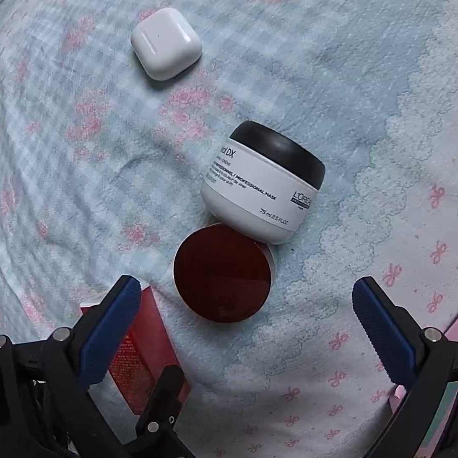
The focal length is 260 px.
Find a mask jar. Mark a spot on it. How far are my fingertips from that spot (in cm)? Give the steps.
Where the fingertips would meet: pixel (246, 278), depth ≈ 12.9 cm
Mask jar: pixel (261, 184), depth ≈ 10.9 cm
Ahead = object depth − fingertip depth = 10.9 − 12.9 = -2.0 cm
Right of the fingertips ≈ 0.6 cm
Down from the fingertips ≈ -4.6 cm
Total distance = √(ahead² + right² + down²) = √((-2.0)² + 0.6² + (-4.6)²) = 5.1 cm
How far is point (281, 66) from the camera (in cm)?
14.8
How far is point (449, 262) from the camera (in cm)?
13.7
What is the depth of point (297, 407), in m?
0.161
